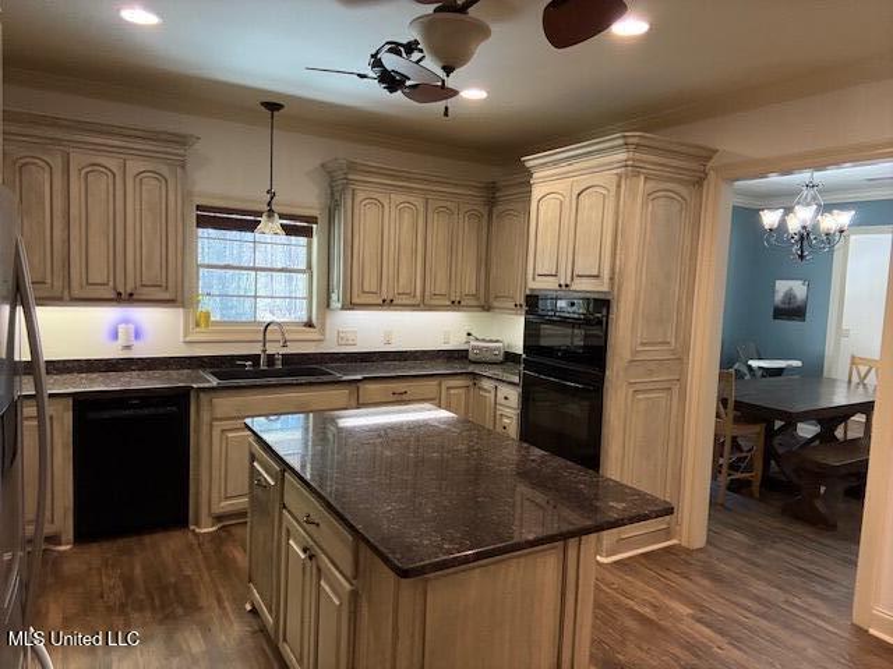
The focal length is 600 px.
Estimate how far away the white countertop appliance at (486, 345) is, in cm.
490.2
